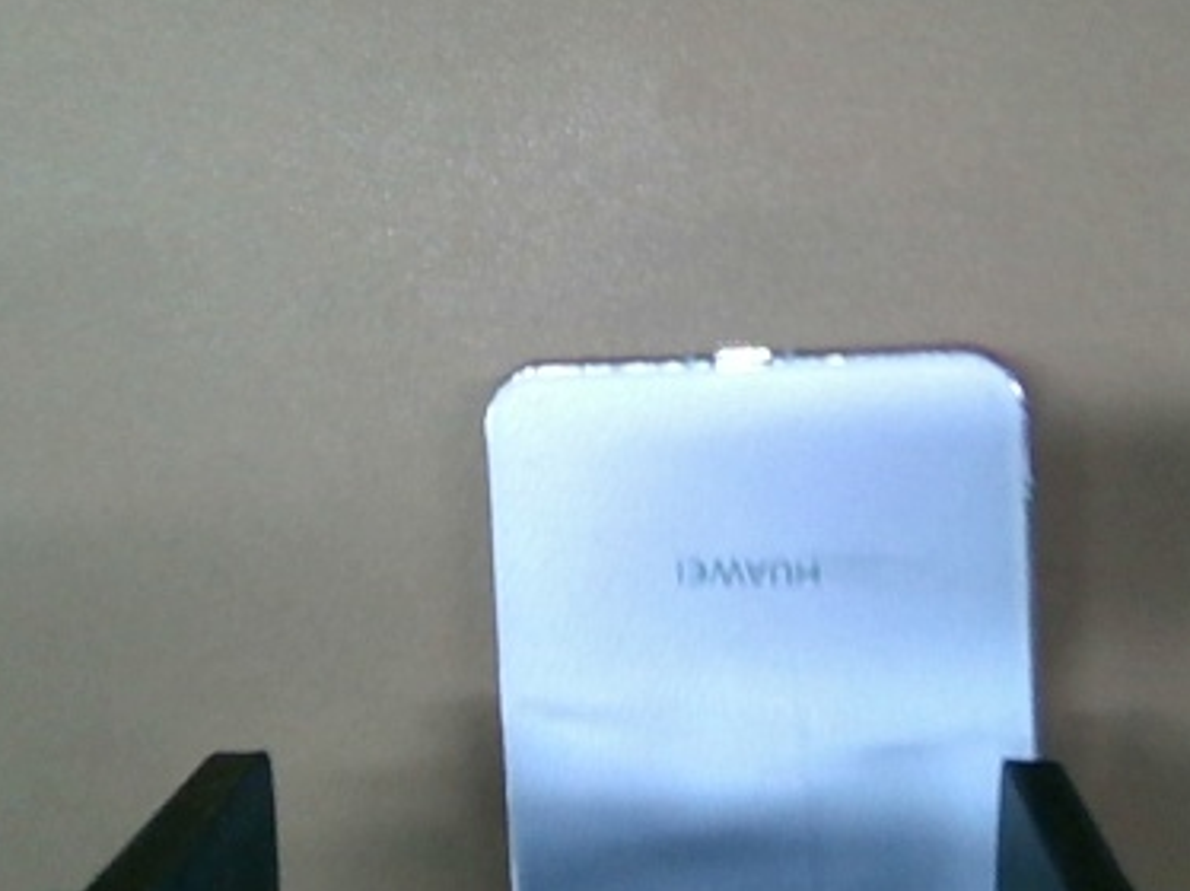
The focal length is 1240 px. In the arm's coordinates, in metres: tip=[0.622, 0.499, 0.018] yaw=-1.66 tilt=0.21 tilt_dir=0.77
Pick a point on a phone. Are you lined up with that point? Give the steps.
Phone: pixel (762, 657)
Going straight down, the gripper lands at: (654, 783)
Gap right in the picture ≈ 0.016 m
Gap up in the picture ≈ 0.017 m
Picture right, in the arm's axes = (cos(yaw), sin(yaw)) = (cos(-1.66), sin(-1.66)) = (-0.089, -0.996)
Picture up, in the arm's axes = (-sin(yaw), cos(yaw)) = (0.996, -0.089)
Move = gap right · picture right + gap up · picture up = 0.016 · (-0.089, -0.996) + 0.017 · (0.996, -0.089) = (0.016, -0.017) m
New position = tip + move = (0.622, 0.499) + (0.016, -0.017) = (0.638, 0.482) m
Length of the move = √(0.016² + (-0.017)²) = 0.023 m
Lined up (within 0.02 m)? 0.023 ≥ 0.02, so no
